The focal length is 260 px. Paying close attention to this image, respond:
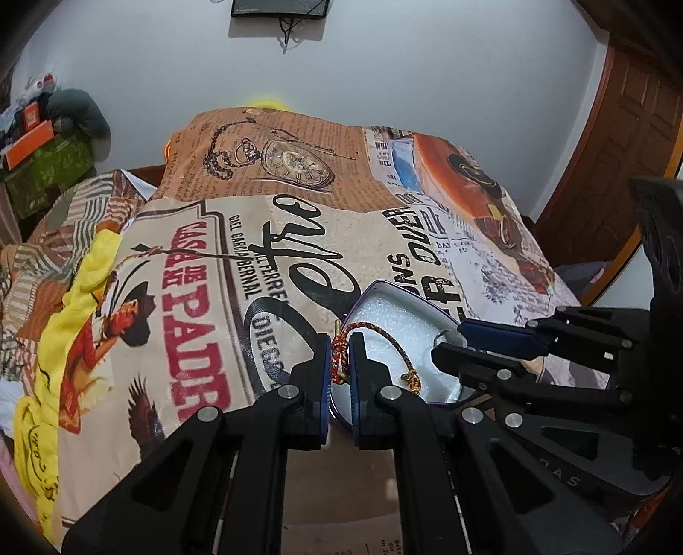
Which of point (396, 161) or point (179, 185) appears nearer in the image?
point (179, 185)

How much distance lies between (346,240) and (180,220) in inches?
7.91

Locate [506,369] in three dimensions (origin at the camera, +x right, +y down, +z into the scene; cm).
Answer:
(7.7, 4.4, 10.0)

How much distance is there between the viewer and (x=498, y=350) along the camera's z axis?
5.15 inches

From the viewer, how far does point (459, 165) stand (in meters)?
0.560

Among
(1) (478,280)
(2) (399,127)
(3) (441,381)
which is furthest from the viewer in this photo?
(2) (399,127)

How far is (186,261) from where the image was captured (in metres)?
0.197

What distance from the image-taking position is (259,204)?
30.0cm

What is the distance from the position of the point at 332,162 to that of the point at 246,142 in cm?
17.7

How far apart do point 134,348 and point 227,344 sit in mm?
72

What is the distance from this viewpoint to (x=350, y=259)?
0.770 feet

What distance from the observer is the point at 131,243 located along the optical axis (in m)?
0.220

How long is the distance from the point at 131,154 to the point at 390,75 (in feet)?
4.565

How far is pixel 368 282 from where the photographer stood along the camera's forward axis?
0.702 ft

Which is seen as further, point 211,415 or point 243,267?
point 243,267

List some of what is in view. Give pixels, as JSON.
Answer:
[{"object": "wooden door", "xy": [631, 141]}, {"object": "red-and-gold cord bracelet", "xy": [384, 337]}, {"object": "yellow cloth", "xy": [77, 307]}]

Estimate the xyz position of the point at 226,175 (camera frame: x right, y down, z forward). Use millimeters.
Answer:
(-169, -146, 338)

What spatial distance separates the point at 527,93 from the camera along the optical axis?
1002 mm
